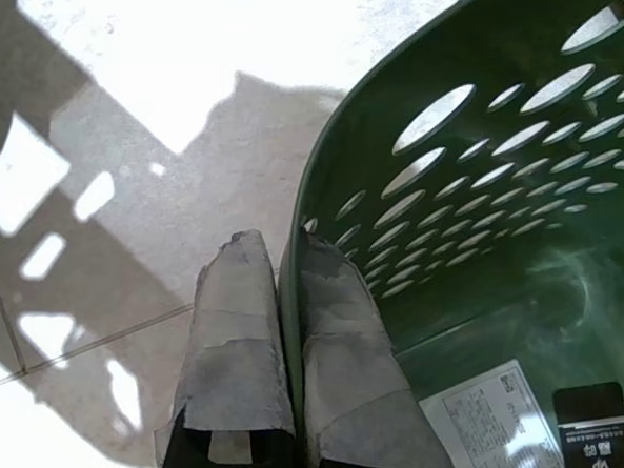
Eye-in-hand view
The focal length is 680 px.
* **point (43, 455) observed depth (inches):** 16.6
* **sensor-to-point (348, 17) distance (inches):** 17.7
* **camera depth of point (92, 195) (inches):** 17.2
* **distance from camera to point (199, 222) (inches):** 17.2
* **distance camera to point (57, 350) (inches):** 16.8
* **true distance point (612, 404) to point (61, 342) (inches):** 12.7
